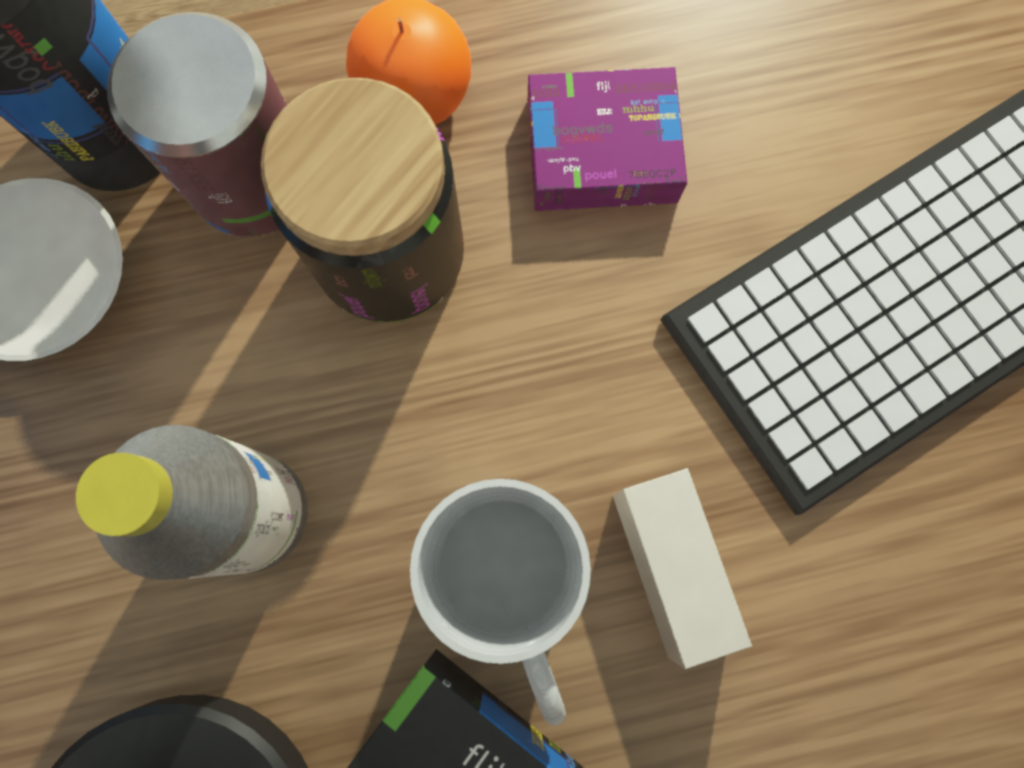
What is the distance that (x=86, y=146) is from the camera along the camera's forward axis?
44.7 centimetres

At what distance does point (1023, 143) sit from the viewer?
0.490m

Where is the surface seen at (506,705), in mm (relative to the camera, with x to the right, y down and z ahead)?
(-3, 167, 442)

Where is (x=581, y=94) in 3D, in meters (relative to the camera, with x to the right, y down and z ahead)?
(0.039, -0.163, 0.479)

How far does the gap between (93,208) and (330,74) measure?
0.517 feet

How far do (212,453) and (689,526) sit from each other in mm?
225

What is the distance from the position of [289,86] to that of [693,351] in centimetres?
28.8

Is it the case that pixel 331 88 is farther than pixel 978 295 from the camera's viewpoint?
No

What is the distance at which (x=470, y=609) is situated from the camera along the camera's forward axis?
1.475 feet

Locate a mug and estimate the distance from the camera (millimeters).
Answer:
[503,578], 453 millimeters

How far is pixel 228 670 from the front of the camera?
44.7 cm

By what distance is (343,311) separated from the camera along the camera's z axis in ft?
1.591

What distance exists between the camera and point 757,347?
1.521ft

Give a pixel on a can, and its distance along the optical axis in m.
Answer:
[200,114], 0.389 m

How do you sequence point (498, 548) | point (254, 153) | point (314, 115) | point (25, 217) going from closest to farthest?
point (314, 115)
point (254, 153)
point (498, 548)
point (25, 217)

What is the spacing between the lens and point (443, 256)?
0.429 metres

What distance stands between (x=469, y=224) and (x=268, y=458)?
176 mm

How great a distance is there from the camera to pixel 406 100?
0.380 m
